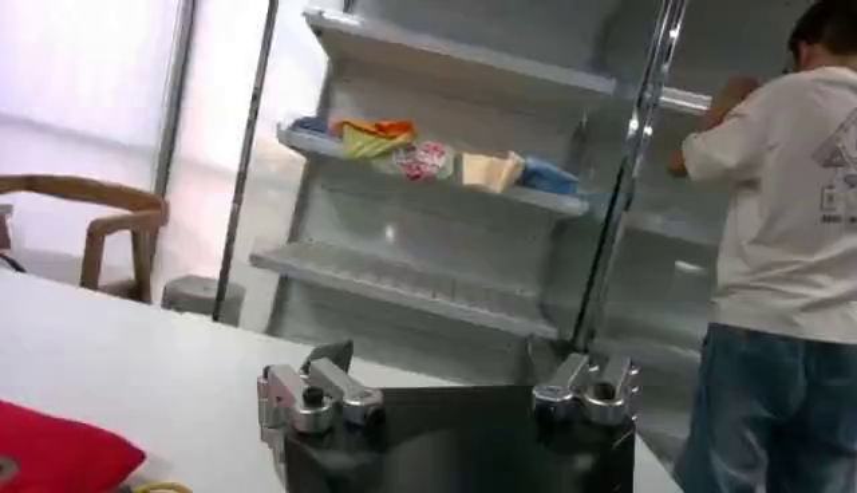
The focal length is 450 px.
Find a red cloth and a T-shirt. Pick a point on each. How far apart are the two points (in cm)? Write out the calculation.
Red cloth: at (70, 456), depth ~ 27.7 cm
T-shirt: at (781, 149), depth ~ 96.5 cm
Offset in the image plane ~ 105.8 cm
Depth offset = 96.5 - 27.7 = 68.8 cm
Straight-line distance = sqrt(offset in the image plane**2 + depth offset**2) = sqrt(105.8**2 + 68.8**2) = 126.2 cm
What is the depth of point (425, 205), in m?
1.586
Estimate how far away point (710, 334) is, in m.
1.082
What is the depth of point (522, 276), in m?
1.590
